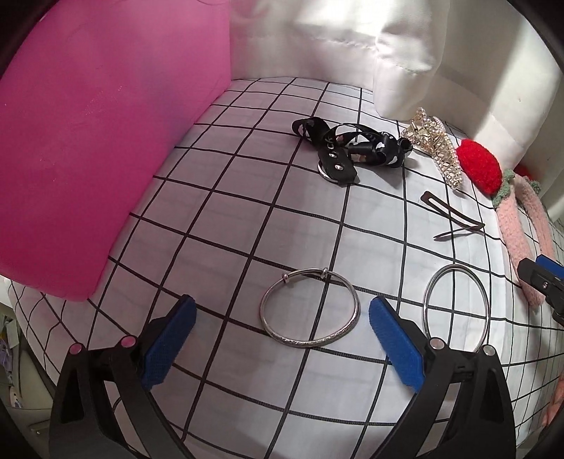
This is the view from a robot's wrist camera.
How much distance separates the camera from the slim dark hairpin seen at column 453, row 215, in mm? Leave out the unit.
143

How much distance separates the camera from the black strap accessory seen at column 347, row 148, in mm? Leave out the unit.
158

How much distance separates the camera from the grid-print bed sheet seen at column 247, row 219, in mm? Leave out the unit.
140

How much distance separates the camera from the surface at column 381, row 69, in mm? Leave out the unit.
165

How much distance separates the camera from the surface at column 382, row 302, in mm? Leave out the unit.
98

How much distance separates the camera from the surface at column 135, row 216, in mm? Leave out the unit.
142

